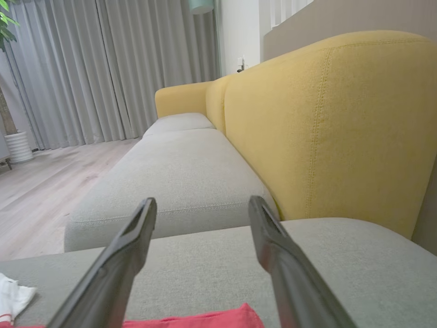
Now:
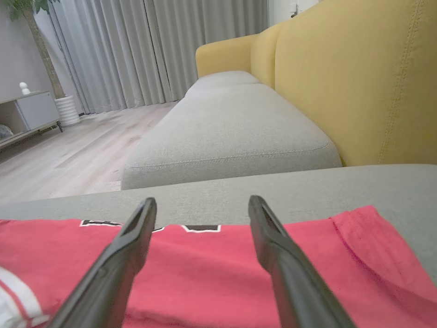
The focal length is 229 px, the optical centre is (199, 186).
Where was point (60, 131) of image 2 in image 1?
[9, 168]
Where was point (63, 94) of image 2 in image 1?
[16, 130]
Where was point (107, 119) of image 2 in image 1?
[63, 156]
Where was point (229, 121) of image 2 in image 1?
[177, 171]
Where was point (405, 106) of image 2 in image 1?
[320, 167]
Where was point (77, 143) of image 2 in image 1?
[27, 183]
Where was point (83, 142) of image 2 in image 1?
[34, 182]
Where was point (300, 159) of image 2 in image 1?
[239, 210]
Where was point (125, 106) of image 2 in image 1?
[83, 142]
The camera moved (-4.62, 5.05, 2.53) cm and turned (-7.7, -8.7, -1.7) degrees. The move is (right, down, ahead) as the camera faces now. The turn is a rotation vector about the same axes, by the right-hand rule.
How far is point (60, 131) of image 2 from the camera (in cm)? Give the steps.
In image 1: (9, 168)
Lens distortion: too large to triangulate
Estimated depth: about 284.8 cm
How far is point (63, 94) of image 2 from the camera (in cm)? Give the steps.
In image 1: (16, 130)
Lens distortion: small
Without the rotation = (16, 130) rotated by (7.7, 8.7, 1.7) degrees = (63, 99)
Parallax in y = 99 - 94 = 5 px, too small to triangulate
Estimated depth: about 296.8 cm
